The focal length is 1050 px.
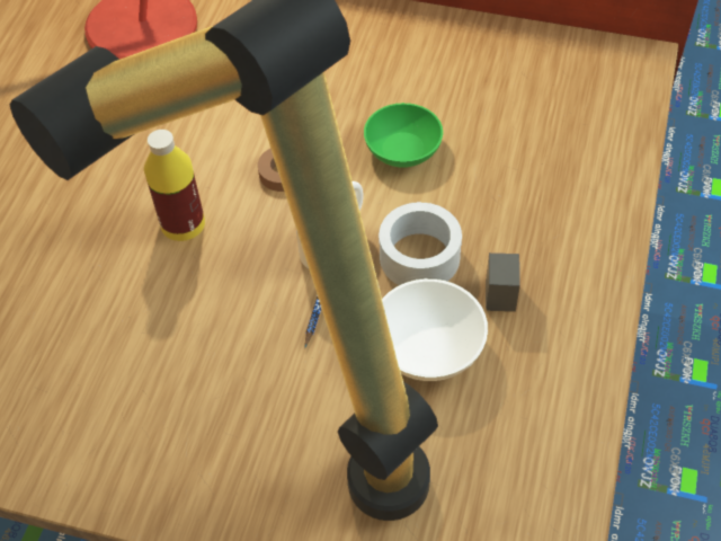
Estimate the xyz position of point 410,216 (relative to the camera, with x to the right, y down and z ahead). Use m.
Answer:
(0.064, -0.068, 1.342)

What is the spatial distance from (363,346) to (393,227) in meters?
0.417

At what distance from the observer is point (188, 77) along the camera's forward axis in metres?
0.733

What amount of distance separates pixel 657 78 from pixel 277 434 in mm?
769

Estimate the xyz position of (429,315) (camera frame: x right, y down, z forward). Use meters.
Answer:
(0.085, 0.055, 1.291)

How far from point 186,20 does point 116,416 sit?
2.161 feet

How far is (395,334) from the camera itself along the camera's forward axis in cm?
127.6

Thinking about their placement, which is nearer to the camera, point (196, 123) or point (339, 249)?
point (339, 249)

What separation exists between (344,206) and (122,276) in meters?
0.600

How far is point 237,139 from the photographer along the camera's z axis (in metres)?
1.479

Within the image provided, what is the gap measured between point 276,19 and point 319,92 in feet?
0.221

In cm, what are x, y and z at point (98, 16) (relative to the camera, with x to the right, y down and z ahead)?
(-39.8, -38.6, 160.9)

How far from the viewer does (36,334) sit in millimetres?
1300

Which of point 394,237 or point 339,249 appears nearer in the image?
point 339,249

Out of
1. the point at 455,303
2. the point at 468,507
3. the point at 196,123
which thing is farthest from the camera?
the point at 196,123

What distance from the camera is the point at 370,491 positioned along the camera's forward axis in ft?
3.708

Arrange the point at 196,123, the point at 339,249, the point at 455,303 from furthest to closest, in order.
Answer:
the point at 196,123, the point at 455,303, the point at 339,249

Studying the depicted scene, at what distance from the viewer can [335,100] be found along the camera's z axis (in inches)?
59.71

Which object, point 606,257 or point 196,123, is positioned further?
point 196,123

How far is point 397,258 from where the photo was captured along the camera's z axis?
1.292m

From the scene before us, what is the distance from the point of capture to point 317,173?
0.791m

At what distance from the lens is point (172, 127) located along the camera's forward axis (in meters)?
1.495

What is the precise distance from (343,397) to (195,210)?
31.5 centimetres
